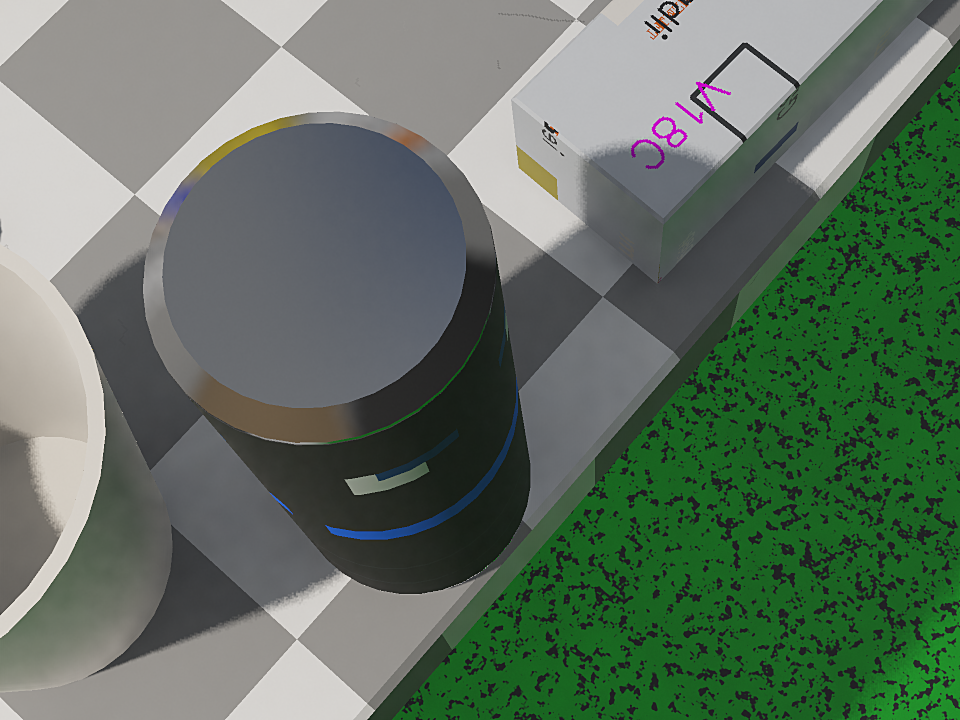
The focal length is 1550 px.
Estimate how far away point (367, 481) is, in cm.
24.5
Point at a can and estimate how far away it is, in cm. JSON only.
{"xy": [349, 342], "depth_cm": 22.2}
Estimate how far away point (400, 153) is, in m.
0.231
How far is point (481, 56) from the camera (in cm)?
38.7
